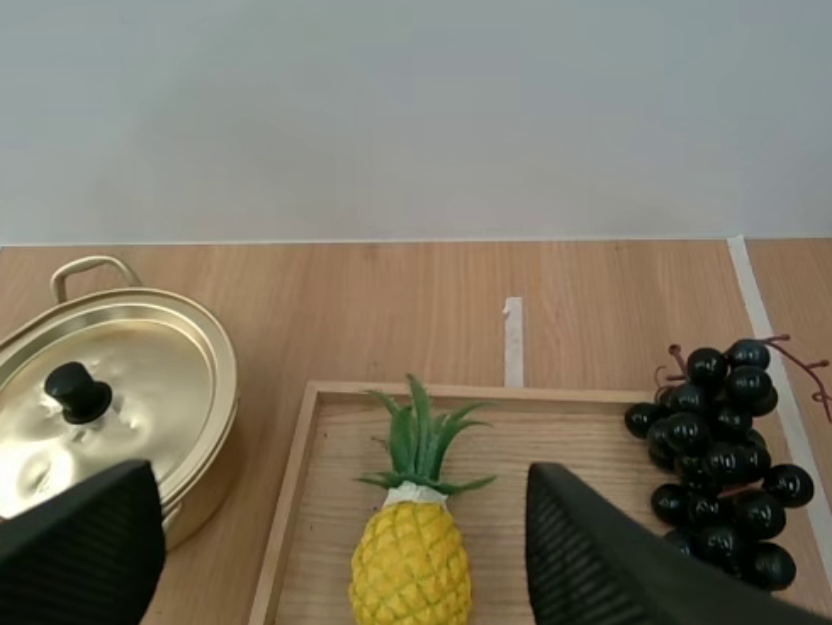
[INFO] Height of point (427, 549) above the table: 6.4 centimetres
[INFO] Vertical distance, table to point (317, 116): 11.7 centimetres
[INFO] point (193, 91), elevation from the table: 14.1 centimetres
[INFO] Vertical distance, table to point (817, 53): 14.7 centimetres
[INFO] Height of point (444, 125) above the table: 10.6 centimetres
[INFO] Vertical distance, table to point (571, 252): 0.0 centimetres
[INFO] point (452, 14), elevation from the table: 18.2 centimetres
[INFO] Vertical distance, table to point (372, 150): 8.8 centimetres
